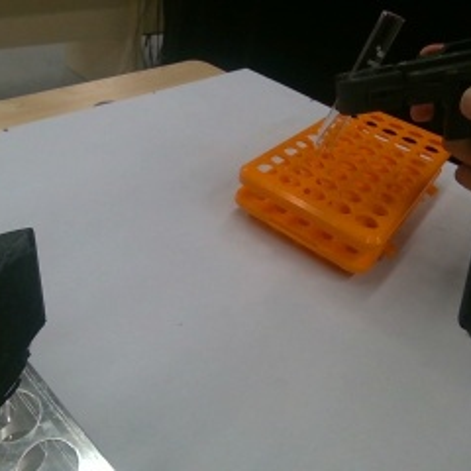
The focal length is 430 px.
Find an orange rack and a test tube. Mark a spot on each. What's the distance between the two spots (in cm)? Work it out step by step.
Orange rack: at (334, 193), depth ≈ 34.0 cm
Test tube: at (389, 24), depth ≈ 26.0 cm
Gap in the image plane ≈ 9.7 cm
Depth gap = 34.0 - 26.0 = 8.0 cm
Total distance = √(gap in the image plane² + depth gap²) = √(9.7² + 8.0²) = 12.6 cm
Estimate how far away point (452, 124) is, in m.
0.27
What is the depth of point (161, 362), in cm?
25.2
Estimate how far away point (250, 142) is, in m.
0.49
